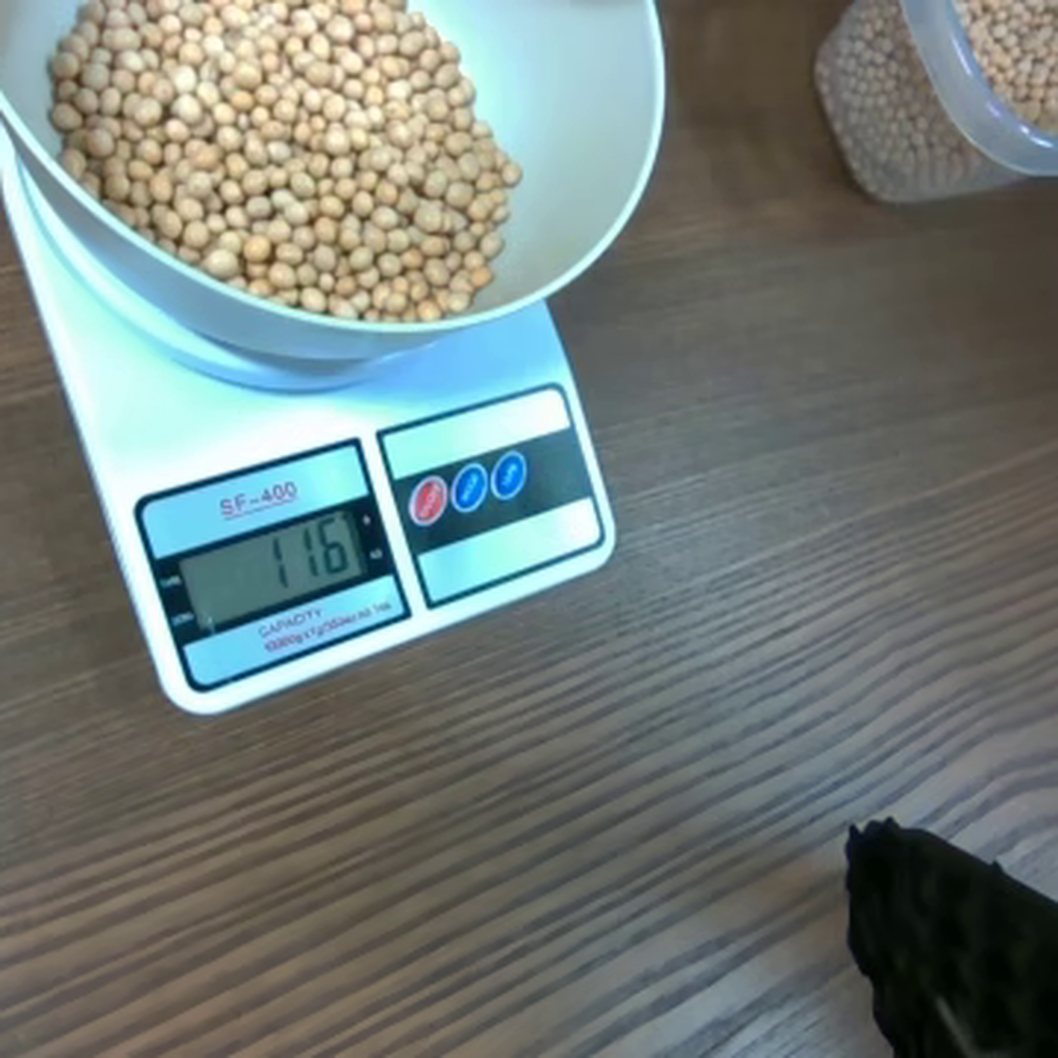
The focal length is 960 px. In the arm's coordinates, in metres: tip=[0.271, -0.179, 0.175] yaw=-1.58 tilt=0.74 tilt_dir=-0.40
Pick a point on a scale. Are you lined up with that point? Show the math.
Scale: pixel (354, 498)
Spot straight below the gripper: (204, 785)
Gap right in the image ≈ 0.036 m
Gap up in the image ≈ 0.082 m
Image right, in the arm's axes = (cos(yaw), sin(yaw)) = (cos(-1.58), sin(-1.58)) = (-0.009, -1.000)
Image up, in the arm's axes = (-sin(yaw), cos(yaw)) = (1.000, -0.009)
Move = gap right × image right + gap up × image up = 0.036 × (-0.009, -1.000) + 0.082 × (1.000, -0.009) = (0.082, -0.037) m
Target = tip + move = (0.271, -0.179) + (0.082, -0.037) = (0.353, -0.216) m
Length of the move = √(0.082² + (-0.037)²) = 0.090 m
Lined up (within 0.02 m)? 0.090 ≥ 0.02, so no
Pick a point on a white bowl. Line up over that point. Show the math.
White bowl: pixel (562, 57)
Spot straight below the gripper: (204, 785)
Gap right in the image ≈ 0.076 m
Gap up in the image ≈ 0.199 m
Image right, in the arm's axes = (cos(yaw), sin(yaw)) = (cos(-1.58), sin(-1.58)) = (-0.009, -1.000)
Image up, in the arm's axes = (-sin(yaw), cos(yaw)) = (1.000, -0.009)
Move = gap right × image right + gap up × image up = 0.076 × (-0.009, -1.000) + 0.199 × (1.000, -0.009) = (0.198, -0.078) m
Target = tip + move = (0.271, -0.179) + (0.198, -0.078) = (0.469, -0.257) m
Length of the move = √(0.198² + (-0.078)²) = 0.213 m
Lined up before moving (within 0.02 m)? 0.213 ≥ 0.02, so no
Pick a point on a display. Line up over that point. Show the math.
Display: pixel (263, 571)
Spot straight below the gripper: (204, 785)
Gap right in the image ≈ 0.010 m
Gap up in the image ≈ 0.059 m
Image right, in the arm's axes = (cos(yaw), sin(yaw)) = (cos(-1.58), sin(-1.58)) = (-0.009, -1.000)
Image up, in the arm's axes = (-sin(yaw), cos(yaw)) = (1.000, -0.009)
Move = gap right × image right + gap up × image up = 0.010 × (-0.009, -1.000) + 0.059 × (1.000, -0.009) = (0.059, -0.011) m
Target = tip + move = (0.271, -0.179) + (0.059, -0.011) = (0.330, -0.190) m
Length of the move = √(0.059² + (-0.011)²) = 0.060 m
Lined up before moving (within 0.02 m)? 0.060 ≥ 0.02, so no
